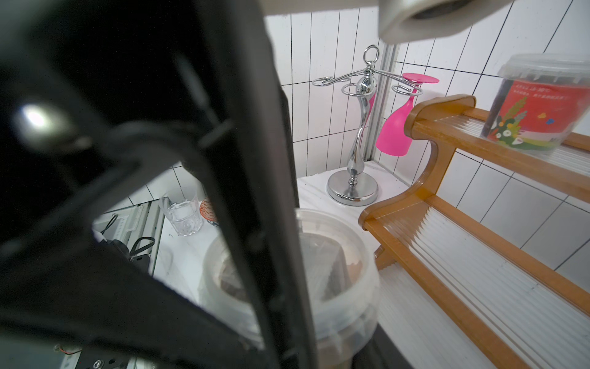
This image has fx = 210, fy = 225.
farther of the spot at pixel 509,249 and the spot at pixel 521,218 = The spot at pixel 521,218
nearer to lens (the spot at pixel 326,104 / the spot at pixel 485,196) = The spot at pixel 485,196
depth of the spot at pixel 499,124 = 189 mm
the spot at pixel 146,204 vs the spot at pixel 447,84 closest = The spot at pixel 447,84
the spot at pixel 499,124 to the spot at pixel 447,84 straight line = 415 mm
